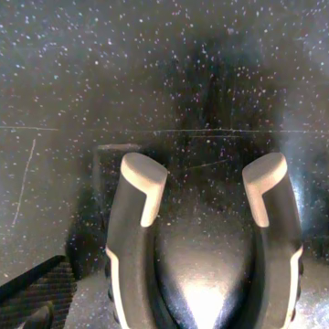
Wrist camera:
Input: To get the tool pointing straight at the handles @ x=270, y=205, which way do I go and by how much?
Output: Translate 0.6 inches to the right and 1.2 inches up.
